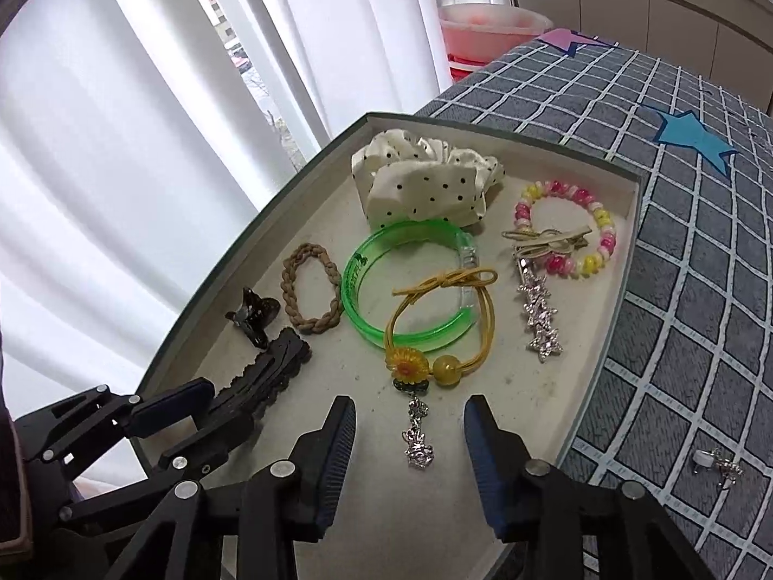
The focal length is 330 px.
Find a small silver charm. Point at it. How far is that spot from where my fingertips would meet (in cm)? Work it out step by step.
Where the fingertips would meet: pixel (410, 413), depth ≈ 12.9 cm
Small silver charm: pixel (421, 454), depth ≈ 13.9 cm
Ahead = object depth - fingertip depth = 13.9 - 12.9 = 1.0 cm
Right of the fingertips ≈ 0.5 cm
Down from the fingertips ≈ 2.2 cm
Total distance = sqrt(ahead^2 + right^2 + down^2) = sqrt(1.0^2 + 0.5^2 + 2.2^2) = 2.5 cm
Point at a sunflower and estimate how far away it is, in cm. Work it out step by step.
Position in the image: (409, 366)
Edges: (386, 365), (429, 365)
Size in pixels = 429 - 386 = 43 px
True size ≈ 1.9 cm
Distance from the camera = focal length * true size / size in pixels = 330 * 1.9 / 43 = 14.6 cm
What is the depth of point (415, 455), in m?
0.140
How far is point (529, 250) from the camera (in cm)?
16.5
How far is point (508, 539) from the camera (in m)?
0.066
